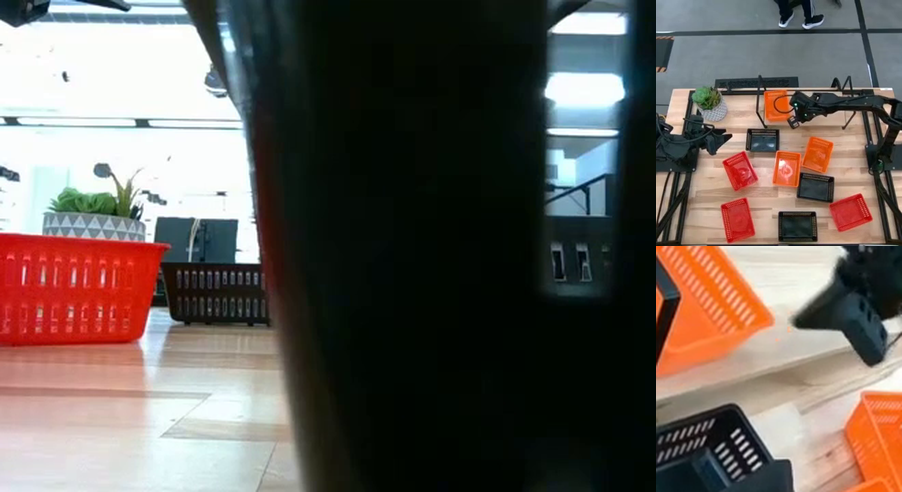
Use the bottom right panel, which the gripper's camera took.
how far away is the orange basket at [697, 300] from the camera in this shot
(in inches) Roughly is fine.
The depth is 19in.

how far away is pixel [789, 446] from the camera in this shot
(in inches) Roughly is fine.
The depth is 20in.

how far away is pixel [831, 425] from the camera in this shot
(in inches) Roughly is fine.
The depth is 22in.

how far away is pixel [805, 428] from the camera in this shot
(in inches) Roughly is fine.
The depth is 21in.

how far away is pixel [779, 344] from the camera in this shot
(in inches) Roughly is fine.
The depth is 20in.

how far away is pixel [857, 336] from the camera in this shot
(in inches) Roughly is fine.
The depth is 15in.

